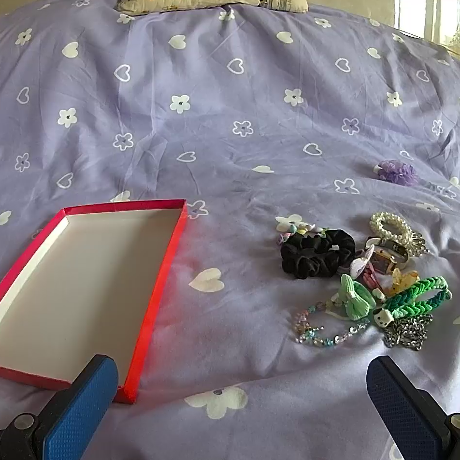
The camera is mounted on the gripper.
**Question:** What's the overall length of the black fabric scrunchie, in meters?
**Answer:** 0.08

**Question:** I need the actual distance from the shallow red-rimmed cardboard box at x=82, y=292 to the lilac flowered bedspread at x=265, y=117, not the on-screen one. I need it in meters.
**Answer:** 0.50

**Question:** Tell me: the black fabric scrunchie or the lilac flowered bedspread, which is nearer the camera?
**Answer:** black fabric scrunchie

